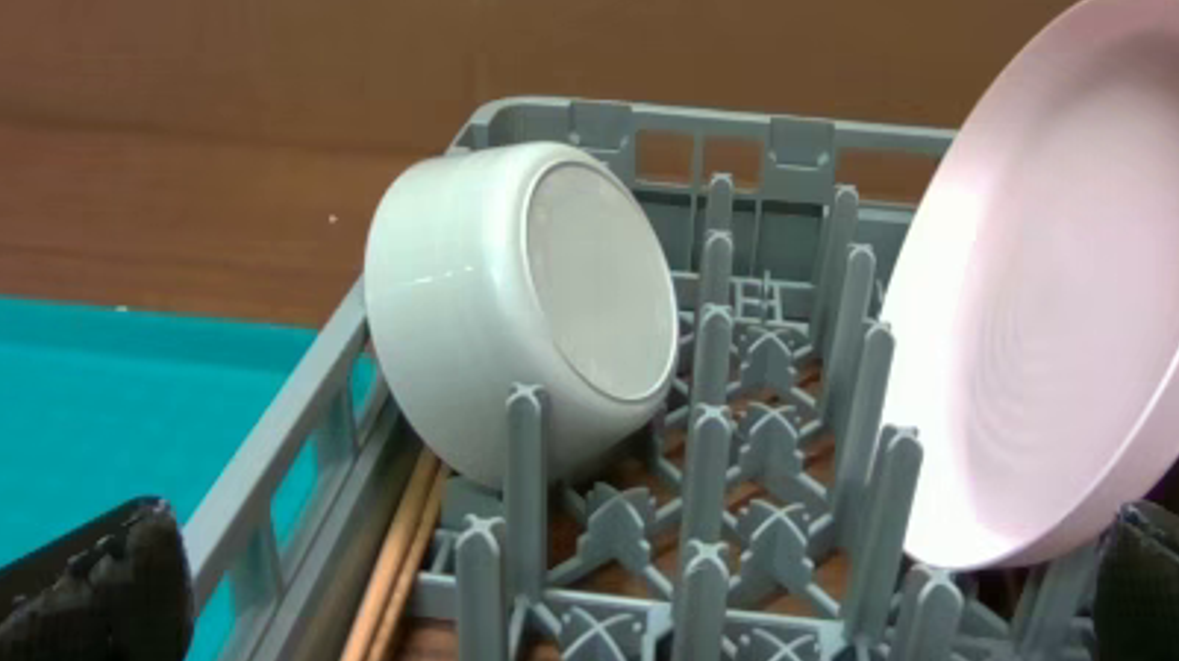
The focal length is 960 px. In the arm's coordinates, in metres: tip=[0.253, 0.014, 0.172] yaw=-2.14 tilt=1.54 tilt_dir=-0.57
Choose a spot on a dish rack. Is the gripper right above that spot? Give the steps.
Dish rack: pixel (715, 606)
Spot straight below the gripper: below the picture
Offset right in the picture: about 0.022 m
Offset up in the picture: about 0.076 m
Picture right, in the arm's axes = (cos(yaw), sin(yaw)) = (cos(-2.14), sin(-2.14)) = (-0.539, -0.842)
Picture up, in the arm's axes = (-sin(yaw), cos(yaw)) = (0.842, -0.539)
Move = offset right * picture right + offset up * picture up = 0.022 * (-0.539, -0.842) + 0.076 * (0.842, -0.539) = (0.052, -0.059) m
New position = tip + move = (0.253, 0.014) + (0.052, -0.059) = (0.305, -0.045) m
Distance to move = sqrt(0.052^2 + (-0.059)^2) = 0.079 m
Lined up (within 0.02 m)? 0.079 >= 0.02, so no
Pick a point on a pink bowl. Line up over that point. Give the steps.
Pink bowl: pixel (1080, 265)
Spot straight below the gripper: below the picture
Offset right in the picture: about 0.137 m
Offset up in the picture: about 0.181 m
Picture right, in the arm's axes = (cos(yaw), sin(yaw)) = (cos(-2.14), sin(-2.14)) = (-0.539, -0.842)
Picture up, in the arm's axes = (-sin(yaw), cos(yaw)) = (0.842, -0.539)
Move = offset right * picture right + offset up * picture up = 0.137 * (-0.539, -0.842) + 0.181 * (0.842, -0.539) = (0.079, -0.213) m
New position = tip + move = (0.253, 0.014) + (0.079, -0.213) = (0.332, -0.199) m
Distance to move = sqrt(0.079^2 + (-0.213)^2) = 0.227 m
Lined up already (within 0.02 m)? 0.227 >= 0.02, so no
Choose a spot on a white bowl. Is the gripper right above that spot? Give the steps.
White bowl: pixel (518, 280)
Spot straight below the gripper: below the picture
Offset right in the picture: about -0.031 m
Offset up in the picture: about 0.162 m
Picture right, in the arm's axes = (cos(yaw), sin(yaw)) = (cos(-2.14), sin(-2.14)) = (-0.539, -0.842)
Picture up, in the arm's axes = (-sin(yaw), cos(yaw)) = (0.842, -0.539)
Move = offset right * picture right + offset up * picture up = -0.031 * (-0.539, -0.842) + 0.162 * (0.842, -0.539) = (0.153, -0.061) m
New position = tip + move = (0.253, 0.014) + (0.153, -0.061) = (0.406, -0.047) m
Distance to move = sqrt(0.153^2 + (-0.061)^2) = 0.165 m
Lined up (within 0.02 m)? 0.165 >= 0.02, so no
